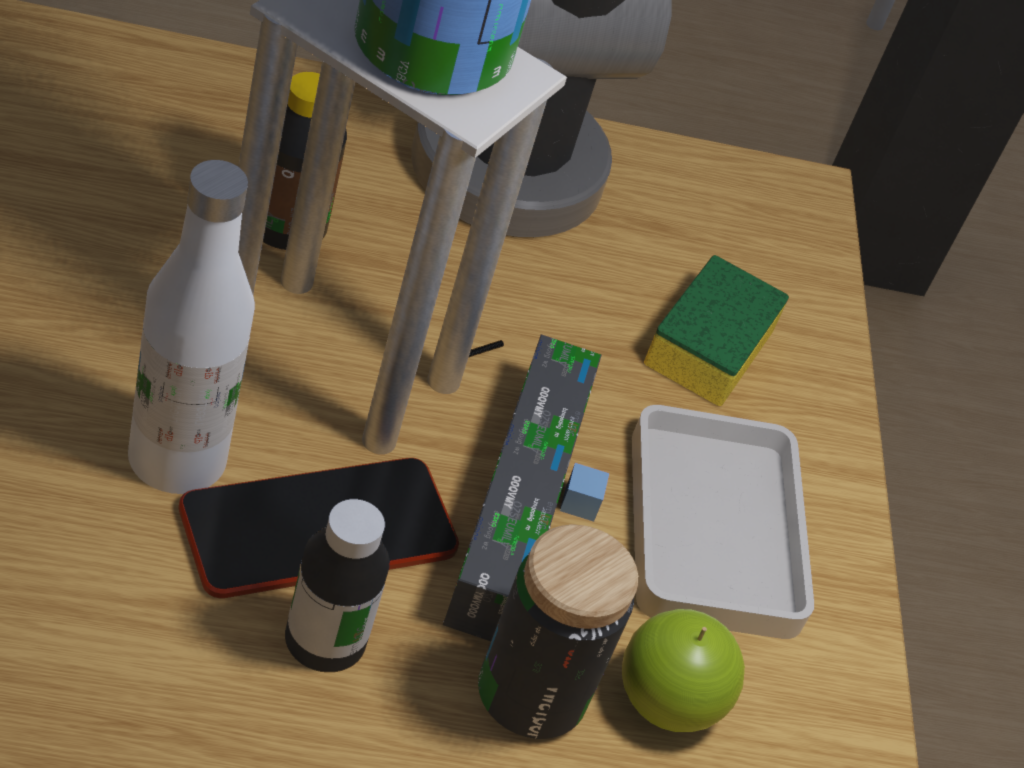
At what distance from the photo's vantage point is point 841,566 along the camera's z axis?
124.9cm

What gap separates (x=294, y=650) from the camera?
3.637ft

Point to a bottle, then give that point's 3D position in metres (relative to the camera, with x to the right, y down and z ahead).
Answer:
[338,589], at (-0.094, 0.111, 1.053)

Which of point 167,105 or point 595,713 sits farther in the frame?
point 167,105

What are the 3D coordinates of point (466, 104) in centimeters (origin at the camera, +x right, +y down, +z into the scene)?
(-2.5, -15.1, 105.2)

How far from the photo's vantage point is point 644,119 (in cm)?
283.7

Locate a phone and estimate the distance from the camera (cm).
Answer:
[288, 509], 117.1 cm

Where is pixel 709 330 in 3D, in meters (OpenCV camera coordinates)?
(0.133, -0.036, 1.312)

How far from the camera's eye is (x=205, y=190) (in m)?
1.015

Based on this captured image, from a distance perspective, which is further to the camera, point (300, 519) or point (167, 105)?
point (167, 105)

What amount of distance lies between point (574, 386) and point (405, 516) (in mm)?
140

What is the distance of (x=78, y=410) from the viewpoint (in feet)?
3.924

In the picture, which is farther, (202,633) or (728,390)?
(728,390)

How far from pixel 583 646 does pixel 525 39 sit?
0.428 meters

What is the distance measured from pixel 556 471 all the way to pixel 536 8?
303 mm

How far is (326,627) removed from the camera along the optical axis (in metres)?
1.078

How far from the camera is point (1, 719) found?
104.6cm

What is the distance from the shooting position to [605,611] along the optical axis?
1.024m

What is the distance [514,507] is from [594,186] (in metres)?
0.319
